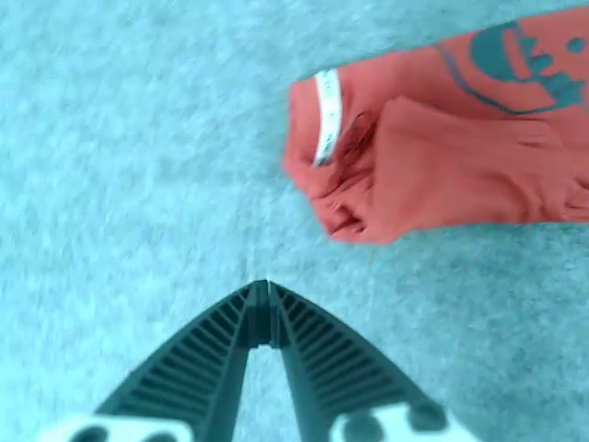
1. Estimate the camera's range to the spot at pixel x=457, y=65. Reply in plain English.
I'd estimate 240 mm.
2. Which is farther out, the spot at pixel x=248, y=318 or the spot at pixel x=146, y=380? Reply in plain English.
My answer is the spot at pixel x=248, y=318.
3. Depth reading at the spot at pixel x=35, y=252? Reply in plain English.
It's roughly 287 mm from the lens.
4. Give me the range from the camera to the spot at pixel x=534, y=151. Reply in plain English.
The spot at pixel x=534, y=151 sits about 242 mm away.
